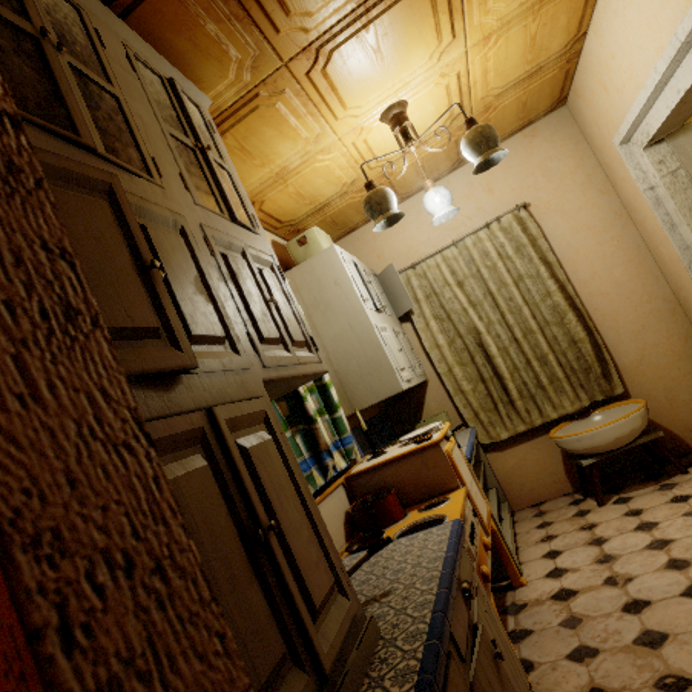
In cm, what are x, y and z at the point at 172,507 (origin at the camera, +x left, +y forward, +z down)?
(21, 55, 19)

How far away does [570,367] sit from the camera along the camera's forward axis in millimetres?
4208

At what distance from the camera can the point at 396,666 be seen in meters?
1.07

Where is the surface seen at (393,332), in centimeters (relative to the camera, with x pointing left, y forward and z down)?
(-36, 400, -10)

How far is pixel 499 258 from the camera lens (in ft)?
14.2

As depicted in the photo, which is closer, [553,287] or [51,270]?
[51,270]

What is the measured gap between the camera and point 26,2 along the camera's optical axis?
1.11 meters

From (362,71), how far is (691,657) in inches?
116

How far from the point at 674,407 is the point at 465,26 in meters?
3.20

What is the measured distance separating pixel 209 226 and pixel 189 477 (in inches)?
35.1

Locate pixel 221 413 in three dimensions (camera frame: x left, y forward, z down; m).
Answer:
(0.27, 1.04, 0.15)

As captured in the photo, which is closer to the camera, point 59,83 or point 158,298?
point 158,298

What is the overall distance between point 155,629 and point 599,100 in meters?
4.26

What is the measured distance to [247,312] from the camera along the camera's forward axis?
1.48 m

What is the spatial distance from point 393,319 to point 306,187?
1378mm

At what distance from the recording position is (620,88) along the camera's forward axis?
3.32 meters

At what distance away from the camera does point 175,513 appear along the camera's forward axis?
0.55m

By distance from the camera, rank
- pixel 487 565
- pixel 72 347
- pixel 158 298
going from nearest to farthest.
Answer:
pixel 72 347, pixel 158 298, pixel 487 565

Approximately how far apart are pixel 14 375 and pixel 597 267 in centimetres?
450

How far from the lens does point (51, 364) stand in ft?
1.61

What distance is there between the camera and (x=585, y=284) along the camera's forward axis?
4263 mm

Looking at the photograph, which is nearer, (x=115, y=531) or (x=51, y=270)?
(x=115, y=531)

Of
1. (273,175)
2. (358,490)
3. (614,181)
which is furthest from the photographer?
(614,181)
